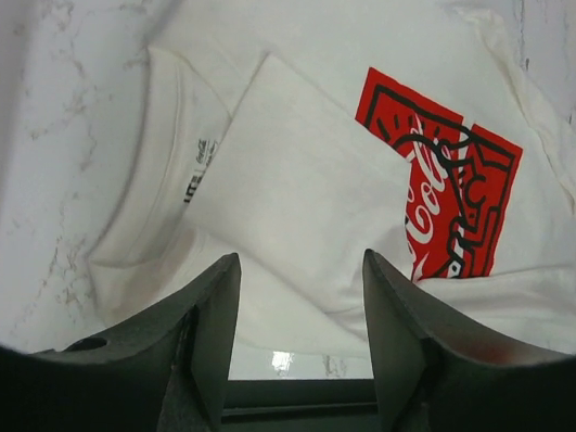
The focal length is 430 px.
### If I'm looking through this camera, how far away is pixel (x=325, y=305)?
about 38.6 cm

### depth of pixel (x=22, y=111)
about 24.9 cm

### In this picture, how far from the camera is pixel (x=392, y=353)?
about 9.5 cm

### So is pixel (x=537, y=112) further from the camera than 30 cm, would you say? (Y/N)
Y

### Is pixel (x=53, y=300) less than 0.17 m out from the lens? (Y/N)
N

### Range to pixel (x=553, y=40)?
about 50.6 cm

